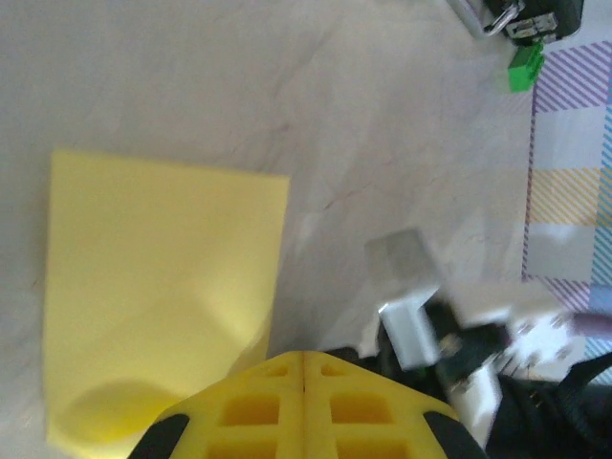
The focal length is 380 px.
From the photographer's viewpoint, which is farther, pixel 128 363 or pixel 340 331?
pixel 340 331

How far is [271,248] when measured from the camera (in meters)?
0.195

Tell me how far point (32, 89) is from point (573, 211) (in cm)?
68.1

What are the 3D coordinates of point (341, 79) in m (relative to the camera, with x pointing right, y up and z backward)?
(0.025, 0.090, -0.223)

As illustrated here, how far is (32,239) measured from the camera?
0.395 feet

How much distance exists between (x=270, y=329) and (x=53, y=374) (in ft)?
0.326

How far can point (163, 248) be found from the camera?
0.501 ft

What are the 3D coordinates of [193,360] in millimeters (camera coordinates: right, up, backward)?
(-48, -58, -168)

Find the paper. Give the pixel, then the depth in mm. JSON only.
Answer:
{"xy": [153, 287], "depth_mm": 151}

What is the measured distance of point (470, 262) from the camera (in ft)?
1.326

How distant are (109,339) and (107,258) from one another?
0.102ft

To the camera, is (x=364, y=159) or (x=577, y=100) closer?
(x=364, y=159)

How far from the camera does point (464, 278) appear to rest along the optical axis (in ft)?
1.293

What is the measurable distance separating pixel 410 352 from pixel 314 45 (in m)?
0.164

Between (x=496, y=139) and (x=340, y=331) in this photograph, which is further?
(x=496, y=139)

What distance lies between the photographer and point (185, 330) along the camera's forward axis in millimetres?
164

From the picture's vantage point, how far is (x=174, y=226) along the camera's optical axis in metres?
0.155

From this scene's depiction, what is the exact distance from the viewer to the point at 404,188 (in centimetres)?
28.7
